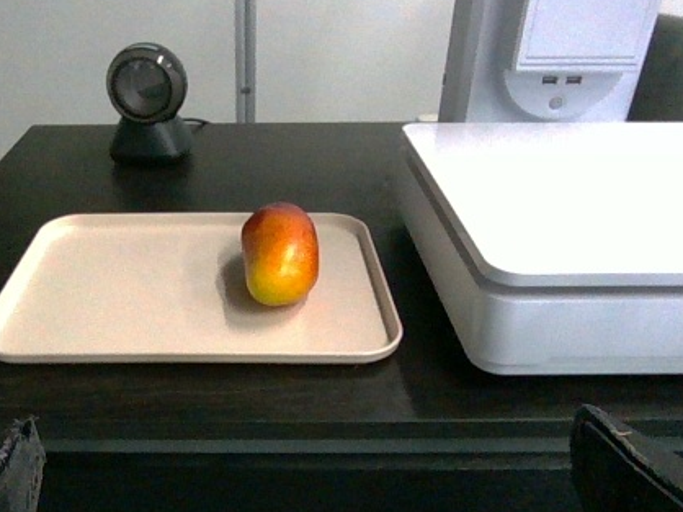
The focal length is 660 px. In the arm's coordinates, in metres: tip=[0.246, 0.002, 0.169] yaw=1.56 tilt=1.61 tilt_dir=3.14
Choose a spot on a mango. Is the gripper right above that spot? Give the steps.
Mango: pixel (280, 252)
Where the gripper would land: below the image
Error right in the image ≈ 0.018 m
Error up in the image ≈ 0.362 m
Image right, in the arm's axes = (cos(yaw), sin(yaw)) = (cos(1.56), sin(1.56)) = (0.011, 1.000)
Image up, in the arm's axes = (-sin(yaw), cos(yaw)) = (-1.000, 0.011)
Move = error right · image right + error up · image up = 0.018 · (0.011, 1.000) + 0.362 · (-1.000, 0.011) = (-0.362, 0.022) m
Goal = tip + move = (0.246, 0.002) + (-0.362, 0.022) = (-0.116, 0.024) m
Distance to move = √((-0.362)² + 0.022²) = 0.363 m
Lined up (within 0.02 m)? 0.363 ≥ 0.02, so no
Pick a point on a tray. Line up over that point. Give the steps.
Tray: pixel (115, 300)
Where the gripper would land: below the image
Error right in the image ≈ -0.110 m
Error up in the image ≈ 0.375 m
Image right, in the arm's axes = (cos(yaw), sin(yaw)) = (cos(1.56), sin(1.56)) = (0.011, 1.000)
Image up, in the arm's axes = (-sin(yaw), cos(yaw)) = (-1.000, 0.011)
Move = error right · image right + error up · image up = -0.110 · (0.011, 1.000) + 0.375 · (-1.000, 0.011) = (-0.376, -0.106) m
Goal = tip + move = (0.246, 0.002) + (-0.376, -0.106) = (-0.130, -0.104) m
Distance to move = √((-0.376)² + (-0.106)²) = 0.391 m
Already lined up (within 0.02 m)? 0.391 ≥ 0.02, so no
